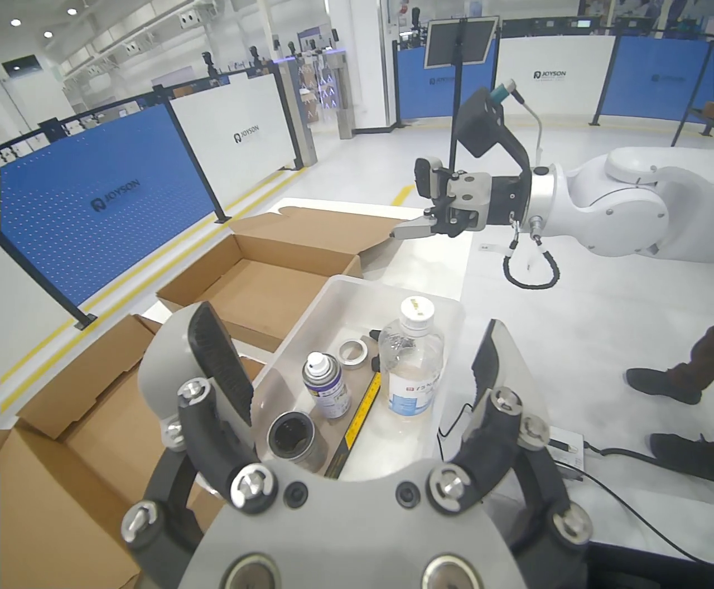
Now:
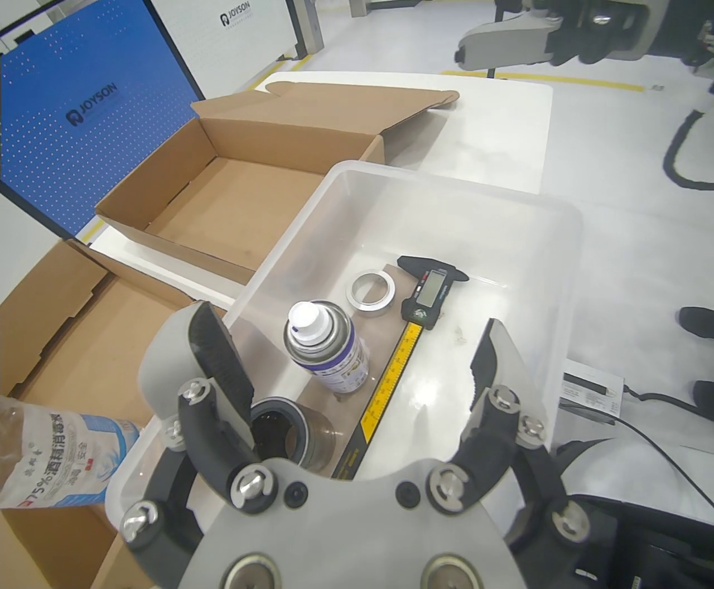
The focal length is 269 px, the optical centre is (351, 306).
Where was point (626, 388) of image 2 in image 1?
[586, 444]
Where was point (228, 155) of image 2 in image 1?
[250, 258]
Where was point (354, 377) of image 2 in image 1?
[341, 403]
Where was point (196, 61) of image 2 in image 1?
[211, 168]
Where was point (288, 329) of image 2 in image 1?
[306, 366]
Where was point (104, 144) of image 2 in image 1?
[121, 228]
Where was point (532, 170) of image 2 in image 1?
[457, 274]
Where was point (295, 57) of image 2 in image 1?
[294, 168]
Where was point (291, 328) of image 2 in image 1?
[308, 365]
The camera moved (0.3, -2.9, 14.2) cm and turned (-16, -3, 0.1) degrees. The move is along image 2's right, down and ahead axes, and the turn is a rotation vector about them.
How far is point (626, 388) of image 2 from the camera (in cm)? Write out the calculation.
Match in image 1: (586, 444)
Lens distortion: too large to triangulate
Depth ≈ 74.9 cm
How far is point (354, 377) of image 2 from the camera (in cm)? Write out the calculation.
Match in image 1: (341, 403)
Lens distortion: small
Corrected for the turn = (341, 403) rotated by (16, 3, -0.1) degrees = (355, 324)
Parallax in y = 324 - 377 = -53 px
Pixels from centre = 324 - 306 = 18 px
Depth = (focal length * move down - pixels from centre * move ahead) / parallax = (269 * (-2.9) - 18 * 14.2) / (-53) = (-780.1 - 255.6) / (-53) = -1035.7 / (-53) = 19.5 cm
